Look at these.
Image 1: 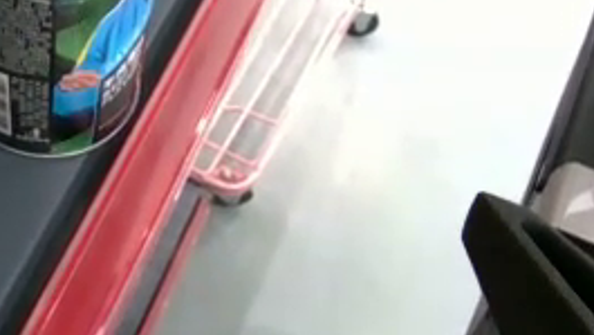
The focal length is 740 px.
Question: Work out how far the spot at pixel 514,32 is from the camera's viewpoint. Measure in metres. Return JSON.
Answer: {"answer_m": 1.73}

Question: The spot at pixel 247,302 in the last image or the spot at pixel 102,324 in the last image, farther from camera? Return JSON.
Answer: {"answer": "spot at pixel 247,302 in the last image"}

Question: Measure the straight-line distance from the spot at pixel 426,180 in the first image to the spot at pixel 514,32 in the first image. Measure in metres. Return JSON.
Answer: {"answer_m": 0.46}

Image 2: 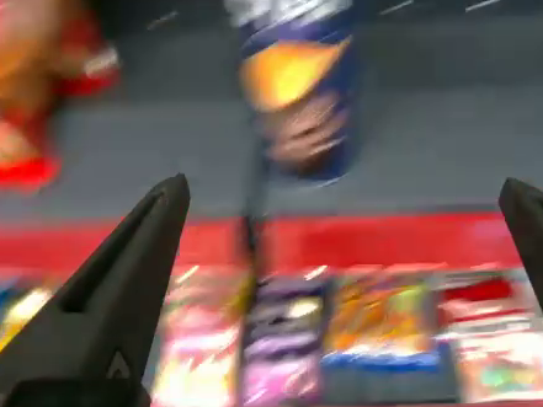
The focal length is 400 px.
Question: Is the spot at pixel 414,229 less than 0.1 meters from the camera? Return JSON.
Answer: {"answer": false}

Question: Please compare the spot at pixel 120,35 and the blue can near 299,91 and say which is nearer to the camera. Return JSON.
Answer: {"answer": "blue can near 299,91"}

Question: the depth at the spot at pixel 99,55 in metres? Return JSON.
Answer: {"answer_m": 0.40}

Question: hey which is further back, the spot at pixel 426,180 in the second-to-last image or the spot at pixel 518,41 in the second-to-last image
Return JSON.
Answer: {"answer": "spot at pixel 518,41 in the second-to-last image"}

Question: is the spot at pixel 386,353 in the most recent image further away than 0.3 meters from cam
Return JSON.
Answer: {"answer": true}

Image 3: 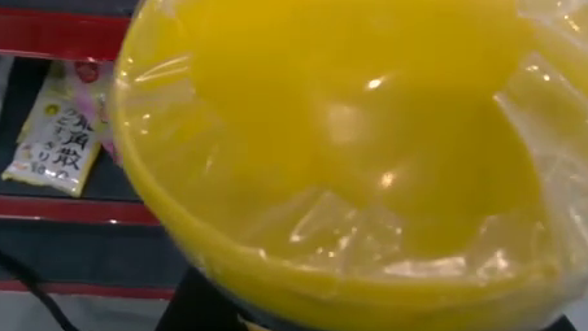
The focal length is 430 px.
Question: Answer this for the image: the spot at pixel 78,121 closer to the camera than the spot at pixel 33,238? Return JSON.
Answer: {"answer": true}

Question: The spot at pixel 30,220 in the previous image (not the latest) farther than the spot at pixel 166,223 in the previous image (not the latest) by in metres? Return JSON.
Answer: {"answer_m": 0.18}

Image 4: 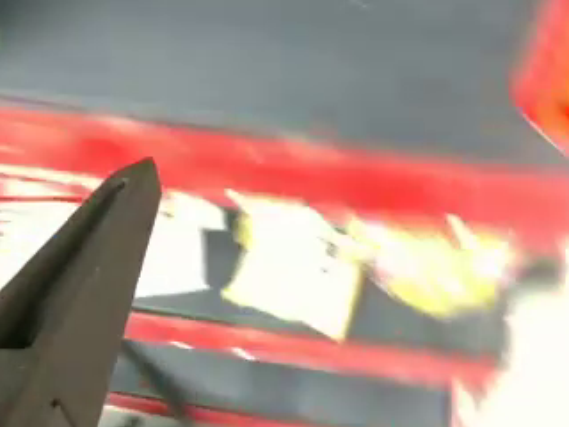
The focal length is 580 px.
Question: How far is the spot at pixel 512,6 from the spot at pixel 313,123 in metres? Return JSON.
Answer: {"answer_m": 0.15}

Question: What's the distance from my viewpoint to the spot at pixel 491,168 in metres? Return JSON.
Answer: {"answer_m": 0.30}

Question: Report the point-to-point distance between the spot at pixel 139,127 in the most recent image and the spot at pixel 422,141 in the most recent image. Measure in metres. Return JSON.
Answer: {"answer_m": 0.15}

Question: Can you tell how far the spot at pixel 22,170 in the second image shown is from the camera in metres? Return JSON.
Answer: {"answer_m": 0.32}

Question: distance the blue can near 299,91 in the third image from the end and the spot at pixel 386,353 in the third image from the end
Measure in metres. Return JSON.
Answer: {"answer_m": 0.46}

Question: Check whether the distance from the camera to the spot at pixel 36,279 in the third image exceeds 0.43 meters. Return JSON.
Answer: {"answer": true}

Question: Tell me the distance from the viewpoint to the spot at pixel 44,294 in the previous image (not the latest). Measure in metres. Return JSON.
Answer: {"answer_m": 1.07}

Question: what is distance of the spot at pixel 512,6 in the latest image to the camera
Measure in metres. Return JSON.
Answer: {"answer_m": 0.34}

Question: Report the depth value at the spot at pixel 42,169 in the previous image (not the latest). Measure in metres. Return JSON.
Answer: {"answer_m": 0.72}

